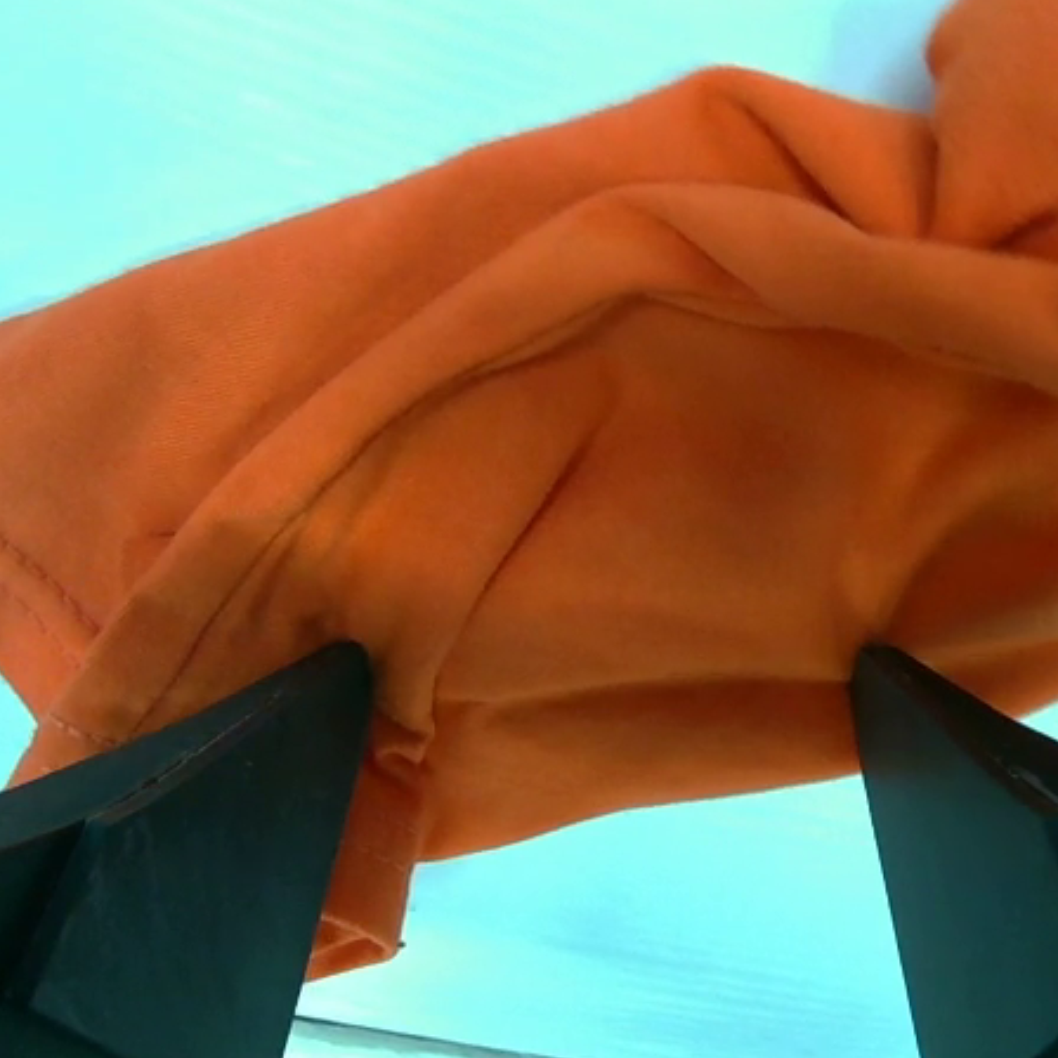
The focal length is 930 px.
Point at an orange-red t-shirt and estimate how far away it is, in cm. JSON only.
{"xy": [676, 449], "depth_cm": 13.0}
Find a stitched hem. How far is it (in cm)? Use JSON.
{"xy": [3, 556], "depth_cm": 13.4}
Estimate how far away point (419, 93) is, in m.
0.114
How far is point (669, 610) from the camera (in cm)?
13.6
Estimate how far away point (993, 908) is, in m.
0.089
